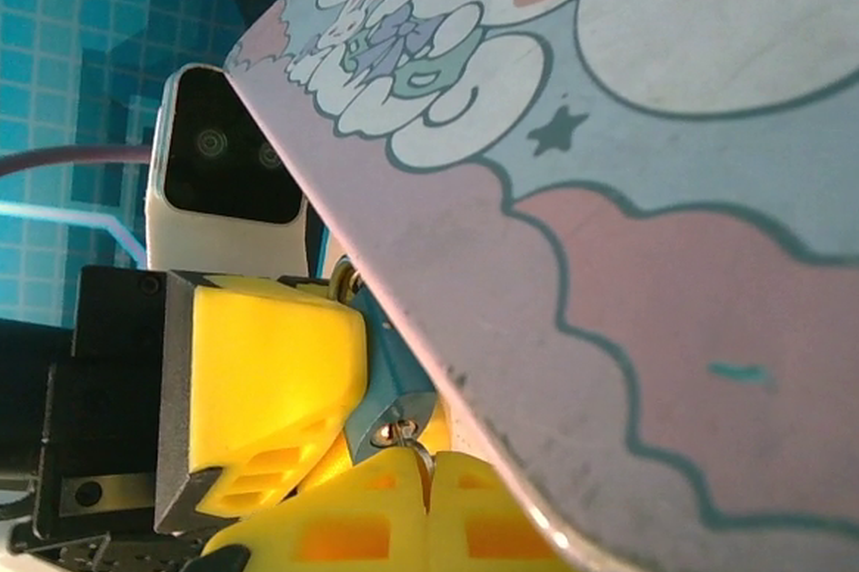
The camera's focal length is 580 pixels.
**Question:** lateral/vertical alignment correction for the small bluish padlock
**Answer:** 0.5 cm left and 0.9 cm up.

